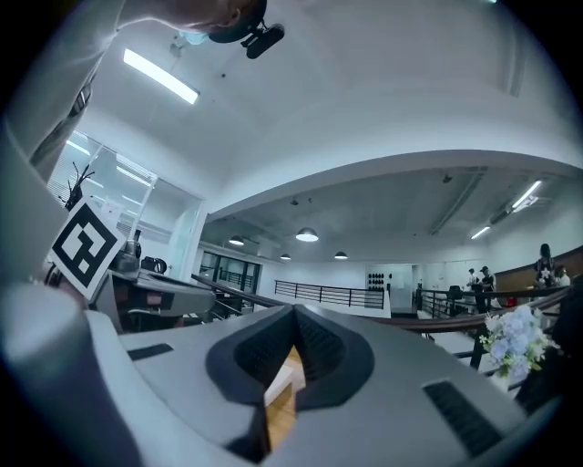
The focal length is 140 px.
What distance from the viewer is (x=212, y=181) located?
7.818 ft

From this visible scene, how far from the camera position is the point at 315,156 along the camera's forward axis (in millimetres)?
1348

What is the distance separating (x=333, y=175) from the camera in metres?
1.250

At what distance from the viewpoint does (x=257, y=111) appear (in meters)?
1.766

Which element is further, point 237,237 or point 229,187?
point 237,237

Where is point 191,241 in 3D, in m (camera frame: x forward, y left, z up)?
(2.044, 1.773, -0.093)

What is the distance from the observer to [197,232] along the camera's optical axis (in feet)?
6.995

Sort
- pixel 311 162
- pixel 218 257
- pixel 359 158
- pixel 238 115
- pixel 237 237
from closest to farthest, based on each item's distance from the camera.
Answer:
pixel 359 158 < pixel 311 162 < pixel 238 115 < pixel 237 237 < pixel 218 257

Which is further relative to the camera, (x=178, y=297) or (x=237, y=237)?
(x=237, y=237)

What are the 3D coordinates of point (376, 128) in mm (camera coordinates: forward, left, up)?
(1031, -812, 1066)

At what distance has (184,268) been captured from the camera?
6.322 ft

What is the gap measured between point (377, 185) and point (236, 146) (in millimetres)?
3235

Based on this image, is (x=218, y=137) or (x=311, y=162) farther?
(x=218, y=137)

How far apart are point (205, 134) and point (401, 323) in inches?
146.69

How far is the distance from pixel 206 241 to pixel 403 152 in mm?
5661

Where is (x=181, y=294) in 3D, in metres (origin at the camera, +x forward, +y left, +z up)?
(0.110, 0.114, -0.059)

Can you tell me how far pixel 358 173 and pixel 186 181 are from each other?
8.871ft

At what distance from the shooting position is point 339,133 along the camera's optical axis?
1.265m

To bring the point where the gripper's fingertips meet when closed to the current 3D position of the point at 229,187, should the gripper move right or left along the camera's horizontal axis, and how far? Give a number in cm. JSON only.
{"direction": "left", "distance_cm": 119.0}

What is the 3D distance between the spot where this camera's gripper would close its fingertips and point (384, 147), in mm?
1415

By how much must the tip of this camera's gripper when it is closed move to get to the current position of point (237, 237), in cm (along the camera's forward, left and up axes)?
(439.8, 196.0, -0.8)

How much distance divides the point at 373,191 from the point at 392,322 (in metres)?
3.209

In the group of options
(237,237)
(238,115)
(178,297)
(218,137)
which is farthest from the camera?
(237,237)

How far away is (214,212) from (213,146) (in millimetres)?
1399

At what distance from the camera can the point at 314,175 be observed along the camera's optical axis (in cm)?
129.0

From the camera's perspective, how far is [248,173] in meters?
2.061

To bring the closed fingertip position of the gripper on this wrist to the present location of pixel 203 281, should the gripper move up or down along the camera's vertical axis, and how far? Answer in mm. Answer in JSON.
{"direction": "down", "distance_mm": 640}
